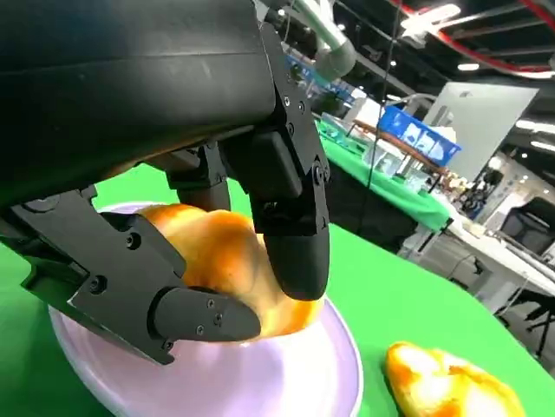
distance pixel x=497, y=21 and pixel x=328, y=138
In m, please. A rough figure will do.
5.2 m
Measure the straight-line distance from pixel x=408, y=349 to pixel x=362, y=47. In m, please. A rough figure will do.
6.2 m
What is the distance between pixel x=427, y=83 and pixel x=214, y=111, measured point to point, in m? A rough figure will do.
6.6 m
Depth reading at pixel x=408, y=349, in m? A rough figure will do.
0.3 m
